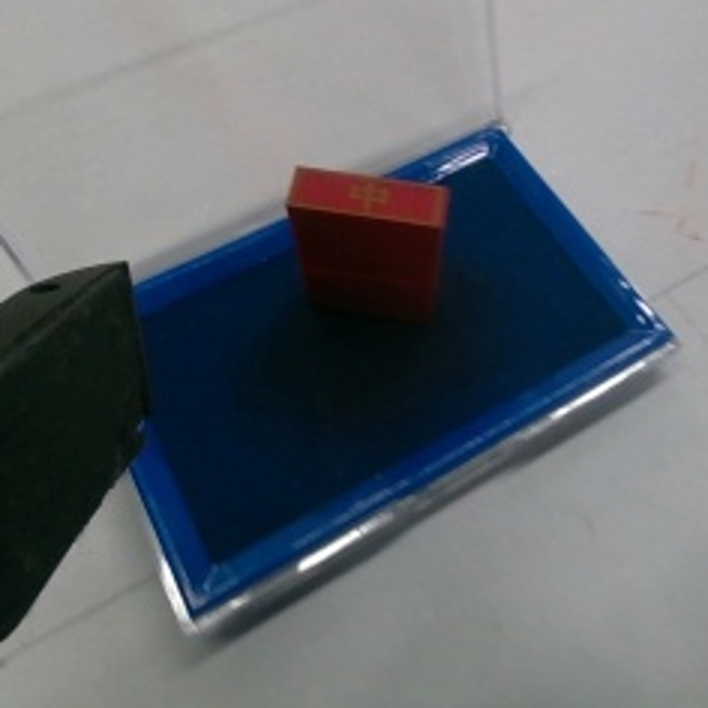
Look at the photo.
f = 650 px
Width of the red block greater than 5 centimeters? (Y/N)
N.

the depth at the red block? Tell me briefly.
In this image, the depth of the red block is roughly 14.5 centimeters.

